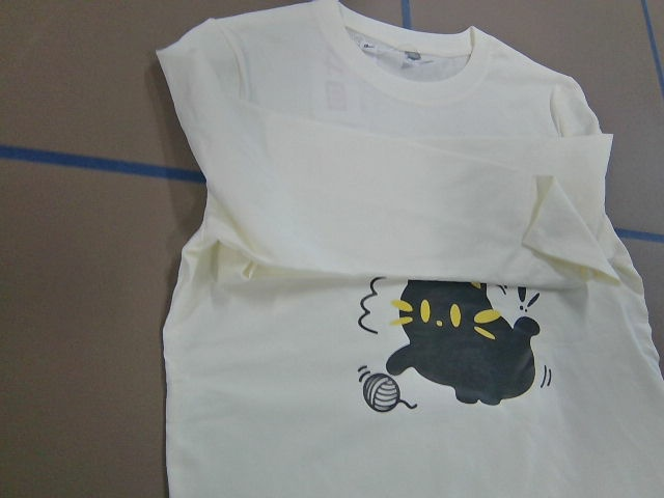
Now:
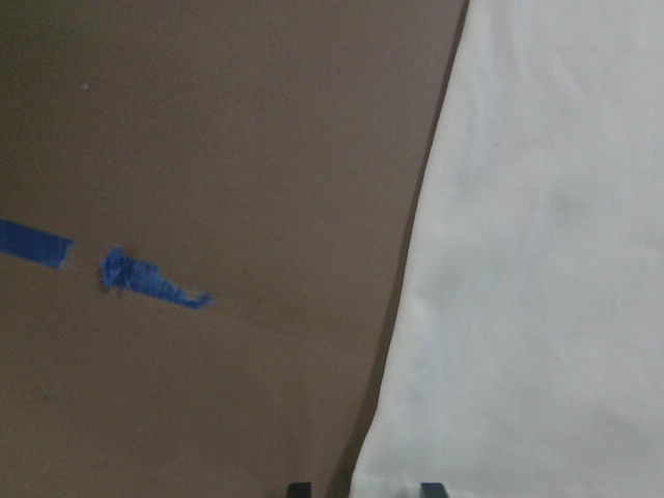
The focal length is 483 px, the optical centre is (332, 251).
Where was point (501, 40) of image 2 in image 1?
[188, 322]
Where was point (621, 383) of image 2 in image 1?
out of view
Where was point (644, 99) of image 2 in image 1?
[281, 354]
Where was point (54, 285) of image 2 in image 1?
out of view
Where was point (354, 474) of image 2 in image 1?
out of view
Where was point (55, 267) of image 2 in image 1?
out of view
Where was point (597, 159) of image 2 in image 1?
[247, 397]
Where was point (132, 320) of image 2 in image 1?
out of view
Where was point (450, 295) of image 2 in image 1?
out of view
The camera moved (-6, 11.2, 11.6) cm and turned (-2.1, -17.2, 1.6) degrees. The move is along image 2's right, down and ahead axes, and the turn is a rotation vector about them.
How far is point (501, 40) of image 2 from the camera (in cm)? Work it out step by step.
In image 1: (188, 322)
Lens distortion: small
Without the rotation = (188, 322) rotated by (2.1, 17.2, -1.6) degrees = (339, 303)
Disparity in y = 303 - 40 = 263 px
Pixels from centre = 303 - 251 = 52 px
Depth = (focal length · move down - pixels from centre · move ahead) / disparity = (483 · 11.2 - 52 · 11.6) / 263 = (5409.6 - 603.2) / 263 = 4806.4 / 263 = 18.3 cm
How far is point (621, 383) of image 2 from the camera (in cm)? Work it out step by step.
In image 1: out of view, so can't triangulate
Depth by eye ≈ 17.3 cm
